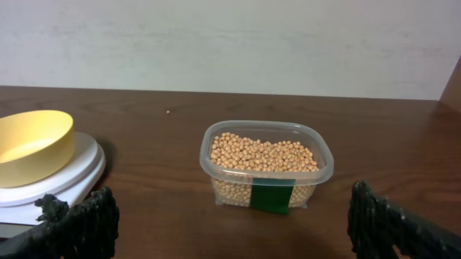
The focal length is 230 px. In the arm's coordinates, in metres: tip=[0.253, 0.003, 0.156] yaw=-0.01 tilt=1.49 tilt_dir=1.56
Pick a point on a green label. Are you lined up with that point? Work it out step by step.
Green label: pixel (269, 200)
Where the gripper would land if lowered straight down: below the image
Offset right in the image ≈ 0.050 m
Offset up in the image ≈ 0.138 m
Image right, in the arm's axes = (cos(yaw), sin(yaw)) = (cos(-0.01), sin(-0.01)) = (1.000, -0.010)
Image up, in the arm's axes = (-sin(yaw), cos(yaw)) = (0.010, 1.000)
Move = offset right × image right + offset up × image up = 0.050 × (1.000, -0.010) + 0.138 × (0.010, 1.000) = (0.051, 0.138) m
New position = tip + move = (0.253, 0.003) + (0.051, 0.138) = (0.304, 0.141) m
Distance to move = √(0.051² + 0.138²) = 0.147 m
Lined up (within 0.02 m)? 0.147 ≥ 0.02, so no
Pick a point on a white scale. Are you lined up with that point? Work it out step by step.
White scale: pixel (69, 183)
Where the gripper would land if lowered straight down: below the image
Offset right in the image ≈ -0.197 m
Offset up in the image ≈ 0.151 m
Image right, in the arm's axes = (cos(yaw), sin(yaw)) = (cos(-0.01), sin(-0.01)) = (1.000, -0.010)
Image up, in the arm's axes = (-sin(yaw), cos(yaw)) = (0.010, 1.000)
Move = offset right × image right + offset up × image up = -0.197 × (1.000, -0.010) + 0.151 × (0.010, 1.000) = (-0.195, 0.153) m
New position = tip + move = (0.253, 0.003) + (-0.195, 0.153) = (0.058, 0.156) m
Distance to move = √((-0.195)² + 0.153²) = 0.248 m
Lined up (within 0.02 m)? 0.248 ≥ 0.02, so no
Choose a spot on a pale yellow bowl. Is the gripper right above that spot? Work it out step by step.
Pale yellow bowl: pixel (37, 129)
Where the gripper would land if lowered straight down: below the image
Offset right in the image ≈ -0.269 m
Offset up in the image ≈ 0.217 m
Image right, in the arm's axes = (cos(yaw), sin(yaw)) = (cos(-0.01), sin(-0.01)) = (1.000, -0.010)
Image up, in the arm's axes = (-sin(yaw), cos(yaw)) = (0.010, 1.000)
Move = offset right × image right + offset up × image up = -0.269 × (1.000, -0.010) + 0.217 × (0.010, 1.000) = (-0.267, 0.220) m
New position = tip + move = (0.253, 0.003) + (-0.267, 0.220) = (-0.014, 0.223) m
Distance to move = √((-0.267)² + 0.220²) = 0.346 m
Lined up (within 0.02 m)? 0.346 ≥ 0.02, so no
